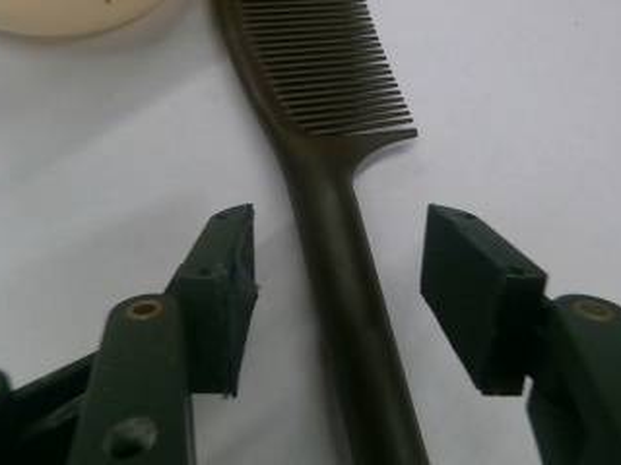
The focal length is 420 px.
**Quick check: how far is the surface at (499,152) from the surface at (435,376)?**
It comes to 79 mm.

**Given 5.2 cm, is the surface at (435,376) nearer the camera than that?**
no

